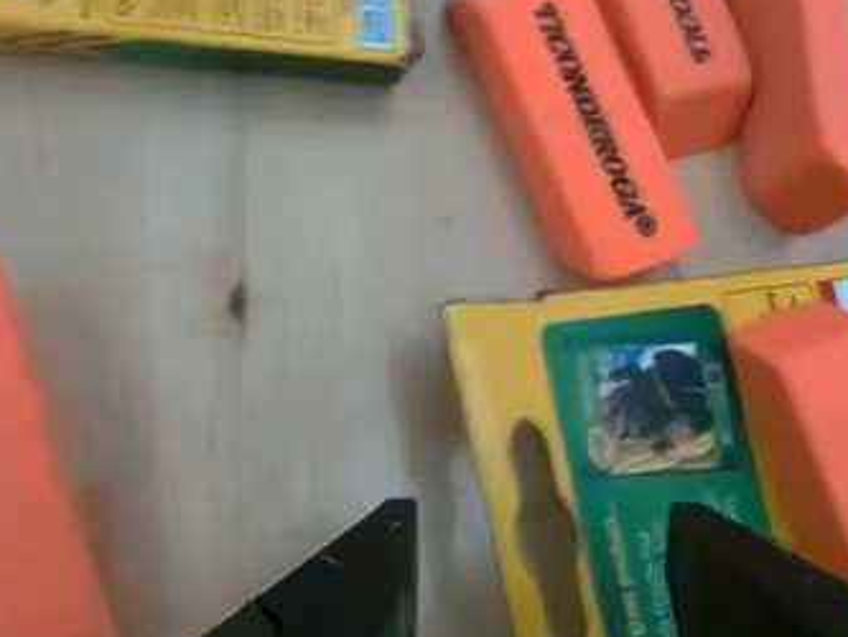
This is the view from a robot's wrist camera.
To tow the box @ x=594, y=368 further from the centre of the photo, which side of it should the rope be tied to, right or left?
Right.
With sorted(objs, key=lambda o: -o.x), would the box @ x=594, y=368 appear before or after a detection at the image's centre column?
Before.
